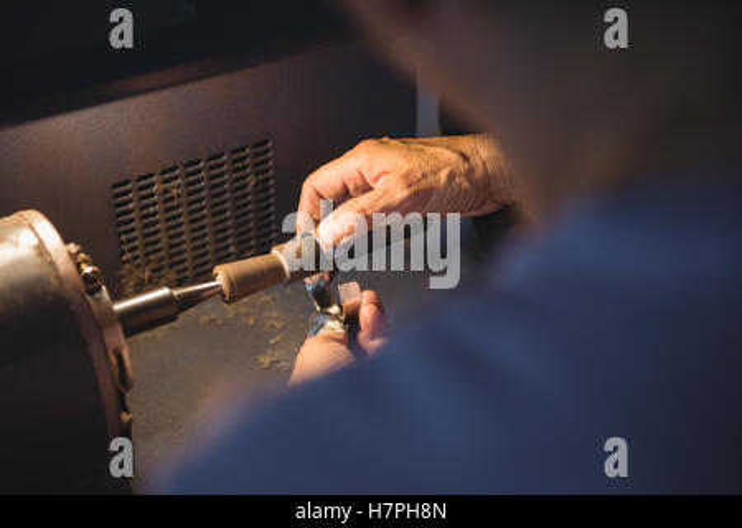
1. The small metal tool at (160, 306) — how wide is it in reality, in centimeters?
2.4 cm
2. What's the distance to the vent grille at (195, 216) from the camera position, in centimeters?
118.6 cm
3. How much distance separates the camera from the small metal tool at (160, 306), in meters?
0.949 m
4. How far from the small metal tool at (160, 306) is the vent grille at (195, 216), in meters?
0.247 m
